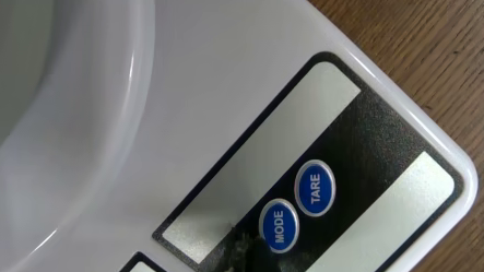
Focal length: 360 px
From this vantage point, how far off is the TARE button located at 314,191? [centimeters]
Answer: Somewhere near 9.6 centimeters.
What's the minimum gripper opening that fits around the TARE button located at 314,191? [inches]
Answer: I'd say 0.4 inches.
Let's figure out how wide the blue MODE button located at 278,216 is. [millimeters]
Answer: Around 11 millimeters, I'd say.
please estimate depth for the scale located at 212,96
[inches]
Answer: Estimated at 3.6 inches.
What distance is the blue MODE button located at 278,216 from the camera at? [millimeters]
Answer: It's about 97 millimeters away.
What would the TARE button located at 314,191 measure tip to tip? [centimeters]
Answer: I'd put the TARE button located at 314,191 at 1.6 centimeters.
